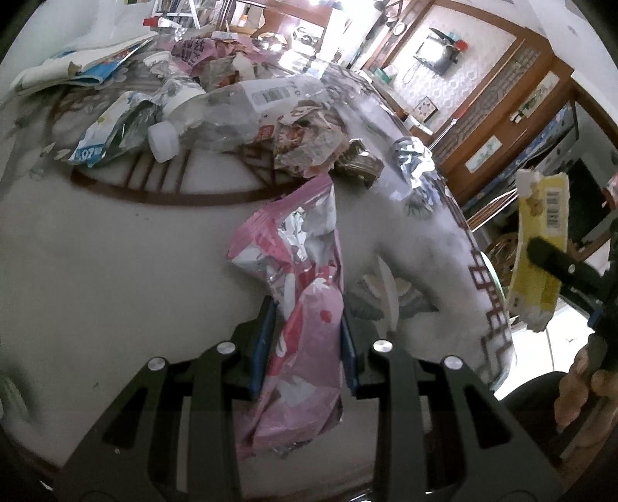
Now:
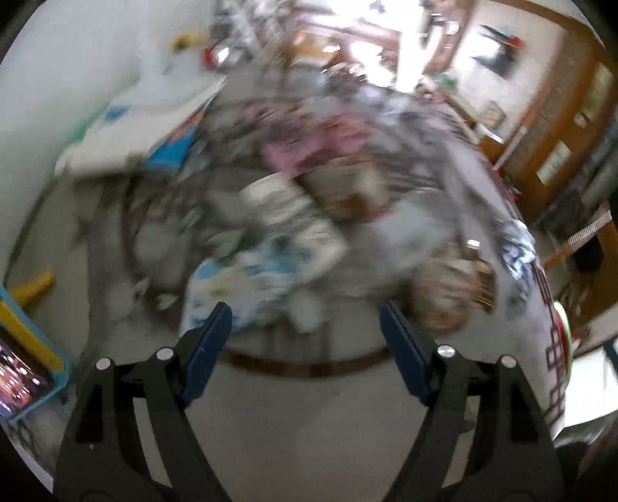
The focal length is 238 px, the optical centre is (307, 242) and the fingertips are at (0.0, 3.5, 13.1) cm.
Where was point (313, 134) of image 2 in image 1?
[211, 45]
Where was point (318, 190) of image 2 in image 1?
[205, 80]
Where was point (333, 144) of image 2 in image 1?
[224, 53]
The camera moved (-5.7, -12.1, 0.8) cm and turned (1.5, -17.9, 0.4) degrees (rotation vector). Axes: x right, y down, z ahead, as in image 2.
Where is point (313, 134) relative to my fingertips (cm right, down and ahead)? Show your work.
Match in image 1: (211, 45)
Lens distortion: too large to triangulate
Depth ≈ 21.2 cm
Right of the camera ≈ 0.5 cm
Down from the camera ≈ -10.4 cm
From the fingertips = (right, down, depth) − fingertips = (0.5, -10.4, 21.2) − (0.0, 3.5, 13.1) = (0.5, -13.9, 8.1) cm
Between the fingers? no
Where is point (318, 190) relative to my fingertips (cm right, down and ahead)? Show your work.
Match in image 1: (205, 80)
Lens distortion: too large to triangulate
Depth ≈ 22.1 cm
Right of the camera = (x − centre x) × depth / focal length = (318 − 307) × 22.1 / 238 = 1.0 cm
Down from the camera = (y − centre y) × depth / focal length = (190 − 242) × 22.1 / 238 = -4.8 cm
From the fingertips = (right, down, depth) − fingertips = (1.0, -4.8, 22.1) − (0.0, 3.5, 13.1) = (1.0, -8.3, 9.0) cm
Between the fingers? no
